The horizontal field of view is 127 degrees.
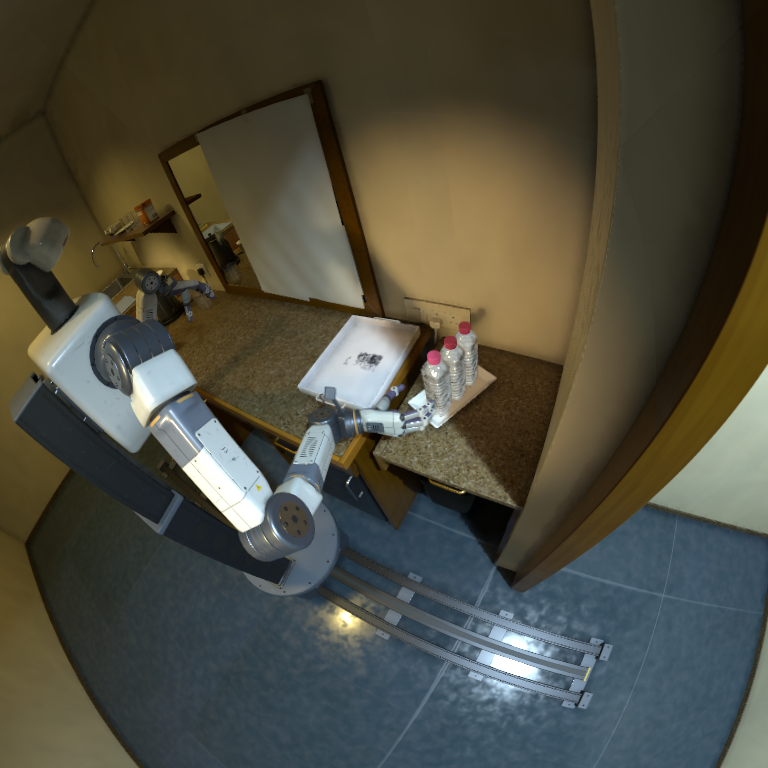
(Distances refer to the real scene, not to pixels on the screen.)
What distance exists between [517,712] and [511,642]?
0.31 metres

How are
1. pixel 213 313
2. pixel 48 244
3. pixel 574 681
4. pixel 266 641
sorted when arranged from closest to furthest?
pixel 48 244 < pixel 574 681 < pixel 266 641 < pixel 213 313

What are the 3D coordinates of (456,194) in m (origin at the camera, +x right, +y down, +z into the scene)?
(0.173, -0.453, 0.731)

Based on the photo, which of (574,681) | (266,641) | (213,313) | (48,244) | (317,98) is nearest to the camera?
(48,244)

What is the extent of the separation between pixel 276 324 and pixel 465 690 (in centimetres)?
163.8

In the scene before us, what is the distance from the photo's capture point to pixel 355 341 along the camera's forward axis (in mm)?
1143

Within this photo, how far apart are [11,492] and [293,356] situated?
9.605 ft

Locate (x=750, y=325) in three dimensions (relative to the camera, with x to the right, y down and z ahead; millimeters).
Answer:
(259, -41, 143)

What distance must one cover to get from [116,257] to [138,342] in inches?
105.76

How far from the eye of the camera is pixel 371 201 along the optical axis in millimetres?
861

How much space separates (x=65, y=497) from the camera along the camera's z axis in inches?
75.61

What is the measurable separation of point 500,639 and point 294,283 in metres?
1.61

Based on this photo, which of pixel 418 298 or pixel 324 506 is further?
pixel 324 506

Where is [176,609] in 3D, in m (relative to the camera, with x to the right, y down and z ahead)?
(-1.079, 1.172, 1.305)

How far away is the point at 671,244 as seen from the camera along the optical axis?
202 mm

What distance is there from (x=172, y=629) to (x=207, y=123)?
88.18 inches

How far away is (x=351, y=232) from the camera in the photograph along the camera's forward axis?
95.6cm

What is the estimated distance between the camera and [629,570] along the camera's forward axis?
106.3cm

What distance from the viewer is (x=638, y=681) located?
736 mm

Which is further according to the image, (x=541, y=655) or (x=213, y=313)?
(x=213, y=313)

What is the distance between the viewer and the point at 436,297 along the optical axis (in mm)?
1023

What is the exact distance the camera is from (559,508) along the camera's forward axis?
0.63m

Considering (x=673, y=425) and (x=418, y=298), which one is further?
(x=418, y=298)
